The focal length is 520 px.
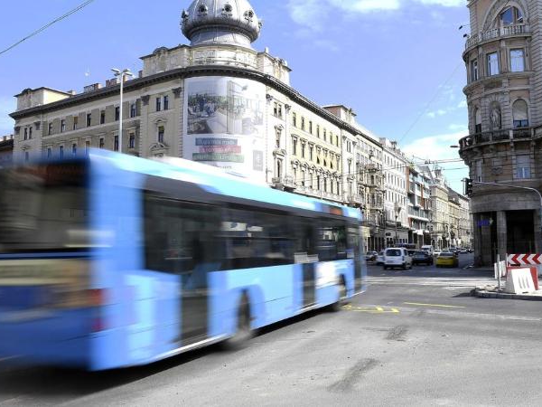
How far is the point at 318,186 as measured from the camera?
66.5 metres

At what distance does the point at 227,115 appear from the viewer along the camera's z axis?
50574 mm

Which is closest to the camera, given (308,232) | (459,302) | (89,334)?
(89,334)

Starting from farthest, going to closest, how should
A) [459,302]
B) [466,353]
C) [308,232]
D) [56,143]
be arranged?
[56,143] → [459,302] → [308,232] → [466,353]

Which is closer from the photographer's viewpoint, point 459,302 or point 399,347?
point 399,347

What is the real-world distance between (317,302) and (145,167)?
6.38 metres

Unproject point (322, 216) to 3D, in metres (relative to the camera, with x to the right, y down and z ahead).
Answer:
(1.22, 0.31, 12.22)

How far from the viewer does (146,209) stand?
6.58 meters

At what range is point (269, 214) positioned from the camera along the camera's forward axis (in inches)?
382

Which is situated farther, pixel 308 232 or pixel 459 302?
pixel 459 302

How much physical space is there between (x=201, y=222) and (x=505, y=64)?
135 feet

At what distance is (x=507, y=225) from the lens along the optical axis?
4303 cm

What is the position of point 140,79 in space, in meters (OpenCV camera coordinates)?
(-14.14, -13.46, 56.73)

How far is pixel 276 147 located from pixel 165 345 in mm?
51058

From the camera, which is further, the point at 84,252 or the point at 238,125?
the point at 238,125

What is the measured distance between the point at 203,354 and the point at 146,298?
2.16 m

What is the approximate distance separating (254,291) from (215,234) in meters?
1.63

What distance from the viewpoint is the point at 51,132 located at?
66.1 m

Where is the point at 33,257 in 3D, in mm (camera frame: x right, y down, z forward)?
(-2737, 620, 6054)

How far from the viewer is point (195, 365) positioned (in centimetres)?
737

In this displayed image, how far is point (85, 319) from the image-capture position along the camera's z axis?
5.76 m

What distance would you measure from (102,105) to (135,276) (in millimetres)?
59137

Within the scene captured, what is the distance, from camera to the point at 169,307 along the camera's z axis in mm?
6767
